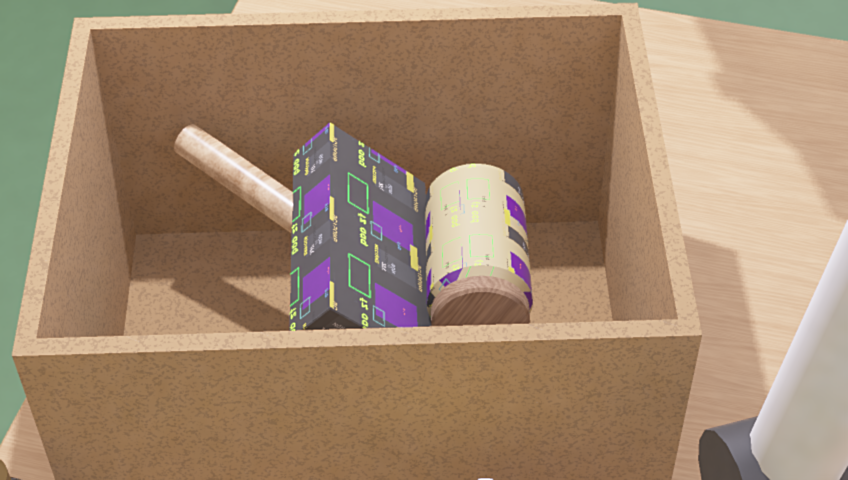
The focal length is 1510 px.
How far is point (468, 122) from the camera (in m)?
1.143
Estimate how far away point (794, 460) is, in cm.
79.9
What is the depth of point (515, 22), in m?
1.071
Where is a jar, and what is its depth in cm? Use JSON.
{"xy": [477, 249], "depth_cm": 99.7}
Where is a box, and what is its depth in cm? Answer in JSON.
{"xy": [355, 239], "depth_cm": 100.6}
